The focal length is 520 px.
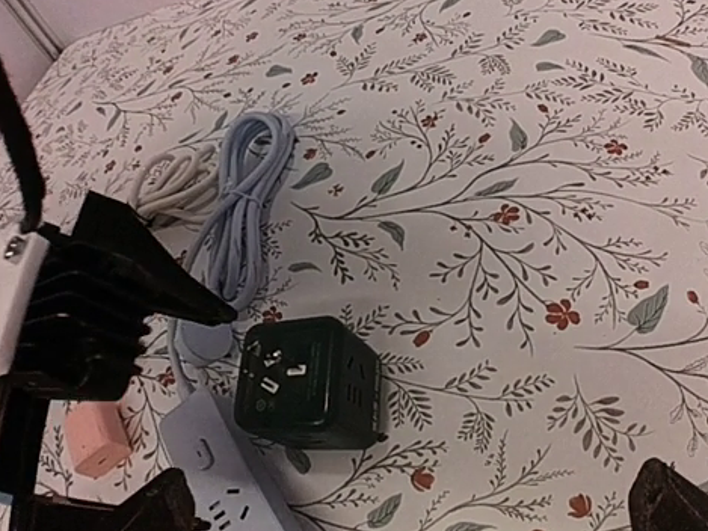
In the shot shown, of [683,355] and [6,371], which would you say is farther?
[683,355]

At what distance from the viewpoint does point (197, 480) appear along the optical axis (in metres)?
0.262

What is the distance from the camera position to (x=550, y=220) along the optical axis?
296 millimetres

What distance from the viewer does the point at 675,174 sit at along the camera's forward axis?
27.8 cm

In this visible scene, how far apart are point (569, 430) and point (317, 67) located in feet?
1.241

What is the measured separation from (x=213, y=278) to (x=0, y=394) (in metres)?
0.198

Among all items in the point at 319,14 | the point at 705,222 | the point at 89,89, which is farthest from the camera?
the point at 89,89

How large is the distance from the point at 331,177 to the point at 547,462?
0.809ft

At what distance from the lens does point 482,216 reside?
1.033 feet

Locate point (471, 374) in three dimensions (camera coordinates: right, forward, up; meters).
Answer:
(0.062, 0.268, -0.059)

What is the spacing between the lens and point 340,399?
8.94 inches

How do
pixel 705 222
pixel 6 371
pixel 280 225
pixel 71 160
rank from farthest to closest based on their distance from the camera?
pixel 71 160, pixel 280 225, pixel 705 222, pixel 6 371

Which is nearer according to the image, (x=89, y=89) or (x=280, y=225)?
(x=280, y=225)

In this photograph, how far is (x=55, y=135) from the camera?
1.996 ft

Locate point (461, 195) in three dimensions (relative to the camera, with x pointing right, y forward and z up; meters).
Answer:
(0.070, 0.328, 0.046)

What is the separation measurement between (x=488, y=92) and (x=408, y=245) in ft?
0.469

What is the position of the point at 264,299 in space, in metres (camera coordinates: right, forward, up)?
(-0.060, 0.342, -0.023)

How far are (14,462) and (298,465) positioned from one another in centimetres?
15.9

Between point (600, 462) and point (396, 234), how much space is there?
18.6 centimetres

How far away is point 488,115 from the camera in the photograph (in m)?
0.355

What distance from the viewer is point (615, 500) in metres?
0.208

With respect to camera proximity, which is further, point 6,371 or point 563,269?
point 563,269

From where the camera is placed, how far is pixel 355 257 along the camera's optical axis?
0.333m
